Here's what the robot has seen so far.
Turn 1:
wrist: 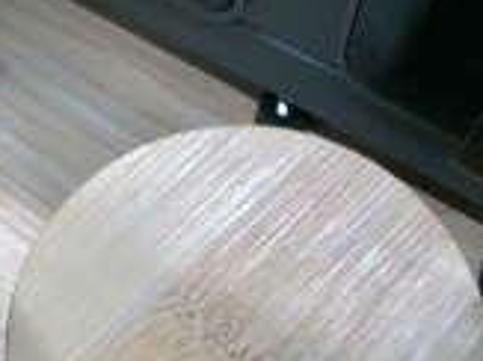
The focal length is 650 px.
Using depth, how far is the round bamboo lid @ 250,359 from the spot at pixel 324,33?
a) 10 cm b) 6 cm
a
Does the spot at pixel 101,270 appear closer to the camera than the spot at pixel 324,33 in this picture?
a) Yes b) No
a
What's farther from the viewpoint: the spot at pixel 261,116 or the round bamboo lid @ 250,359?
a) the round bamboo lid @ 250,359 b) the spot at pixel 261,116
b
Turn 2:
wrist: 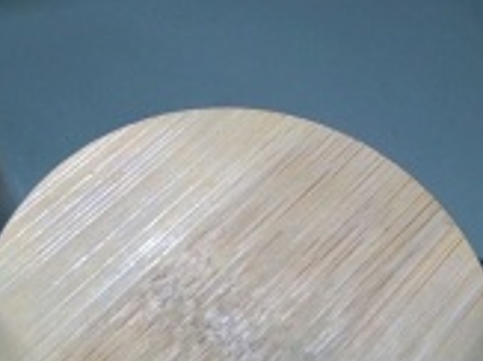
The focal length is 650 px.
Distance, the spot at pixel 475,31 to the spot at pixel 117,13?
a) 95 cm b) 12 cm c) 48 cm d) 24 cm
b
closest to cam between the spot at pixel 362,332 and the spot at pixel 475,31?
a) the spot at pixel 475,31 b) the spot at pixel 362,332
b
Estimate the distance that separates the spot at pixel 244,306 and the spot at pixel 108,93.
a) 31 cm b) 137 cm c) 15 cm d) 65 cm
c
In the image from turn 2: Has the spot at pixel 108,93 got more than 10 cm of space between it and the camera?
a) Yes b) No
a
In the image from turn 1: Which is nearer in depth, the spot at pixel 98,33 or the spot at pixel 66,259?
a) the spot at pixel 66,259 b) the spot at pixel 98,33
a
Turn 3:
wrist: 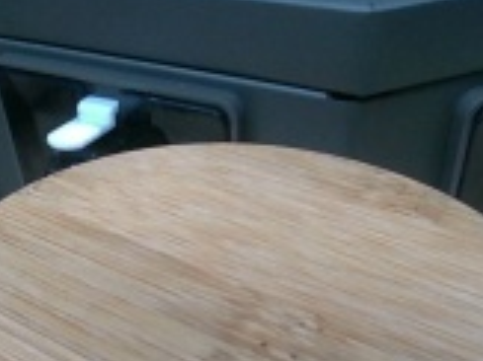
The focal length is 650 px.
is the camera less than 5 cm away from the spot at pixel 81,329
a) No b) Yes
a
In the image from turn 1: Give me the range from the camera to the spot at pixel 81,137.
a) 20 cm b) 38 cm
a
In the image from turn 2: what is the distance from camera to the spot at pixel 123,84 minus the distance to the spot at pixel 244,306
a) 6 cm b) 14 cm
b
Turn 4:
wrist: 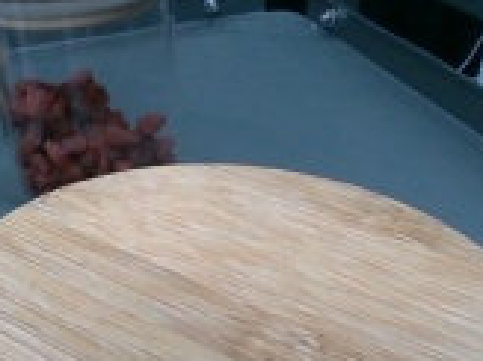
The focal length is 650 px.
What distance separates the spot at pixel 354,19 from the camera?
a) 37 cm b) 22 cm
a
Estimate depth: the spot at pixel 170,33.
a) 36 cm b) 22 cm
b
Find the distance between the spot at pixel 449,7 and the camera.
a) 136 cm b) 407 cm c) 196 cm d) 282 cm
c
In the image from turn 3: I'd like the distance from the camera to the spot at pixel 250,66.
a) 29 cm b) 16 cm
b
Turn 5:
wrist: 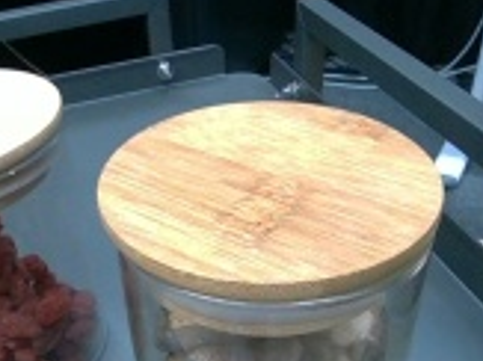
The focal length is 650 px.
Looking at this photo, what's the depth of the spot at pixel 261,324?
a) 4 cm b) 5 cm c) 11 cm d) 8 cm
c
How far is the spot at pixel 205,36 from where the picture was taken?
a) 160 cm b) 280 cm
a
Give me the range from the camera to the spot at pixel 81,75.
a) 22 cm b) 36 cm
b
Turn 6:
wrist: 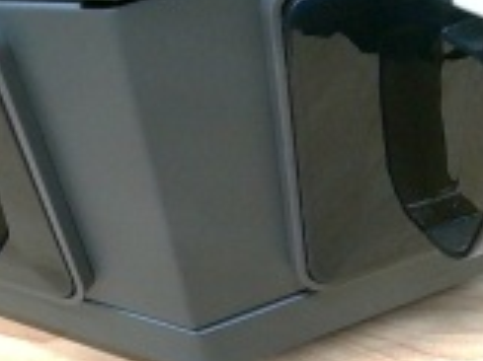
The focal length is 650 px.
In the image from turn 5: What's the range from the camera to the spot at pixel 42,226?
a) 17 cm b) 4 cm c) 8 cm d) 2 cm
a
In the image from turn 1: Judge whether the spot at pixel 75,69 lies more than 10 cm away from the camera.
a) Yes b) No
a
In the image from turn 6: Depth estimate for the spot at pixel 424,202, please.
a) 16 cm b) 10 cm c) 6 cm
a
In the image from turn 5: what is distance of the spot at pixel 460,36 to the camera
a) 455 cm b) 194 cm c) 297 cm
b
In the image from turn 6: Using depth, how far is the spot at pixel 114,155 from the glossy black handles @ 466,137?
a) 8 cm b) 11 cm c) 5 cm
a
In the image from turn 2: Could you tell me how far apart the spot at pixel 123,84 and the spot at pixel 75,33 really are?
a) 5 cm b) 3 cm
b
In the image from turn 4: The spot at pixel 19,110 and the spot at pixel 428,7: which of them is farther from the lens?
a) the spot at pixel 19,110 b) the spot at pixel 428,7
b
